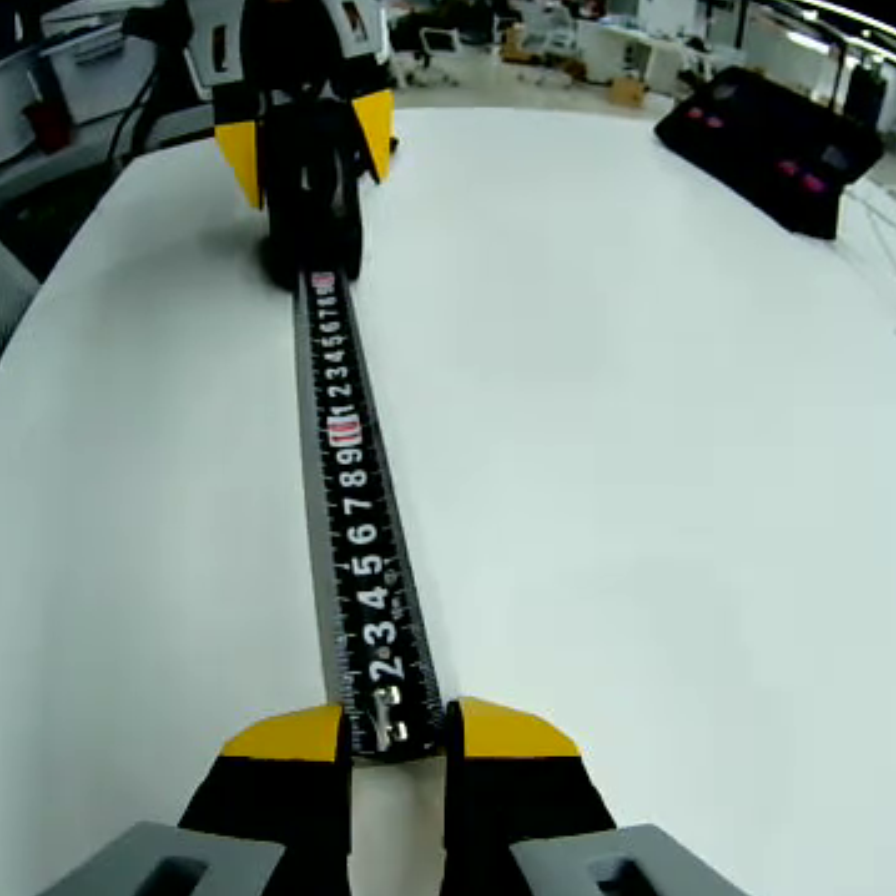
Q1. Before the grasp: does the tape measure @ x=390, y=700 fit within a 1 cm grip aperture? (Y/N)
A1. N

